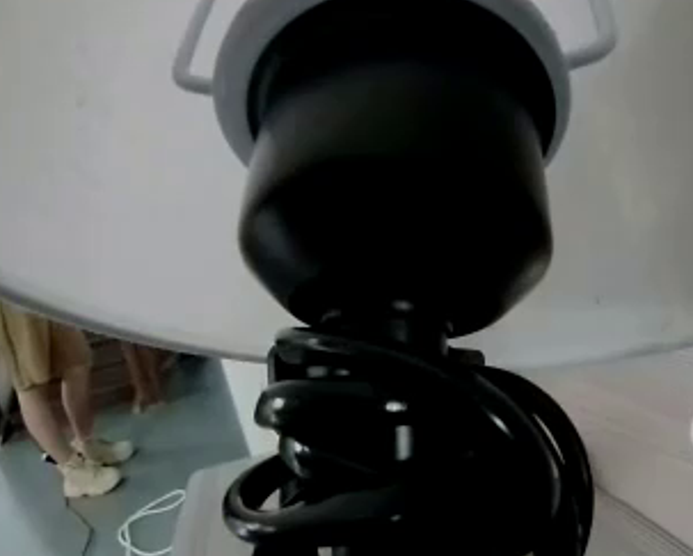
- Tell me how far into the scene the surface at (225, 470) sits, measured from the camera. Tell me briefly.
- Maybe 45.3 centimetres.
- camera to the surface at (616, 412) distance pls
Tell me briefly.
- Estimated at 24.5 centimetres.
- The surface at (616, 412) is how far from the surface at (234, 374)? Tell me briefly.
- About 103.2 centimetres.
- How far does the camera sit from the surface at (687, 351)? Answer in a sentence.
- It's 17.7 centimetres away.
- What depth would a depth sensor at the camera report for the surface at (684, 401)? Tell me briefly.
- Approximately 17.5 centimetres.
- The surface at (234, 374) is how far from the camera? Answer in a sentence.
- It's 106.2 centimetres away.
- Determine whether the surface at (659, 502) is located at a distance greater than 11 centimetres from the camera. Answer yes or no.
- yes
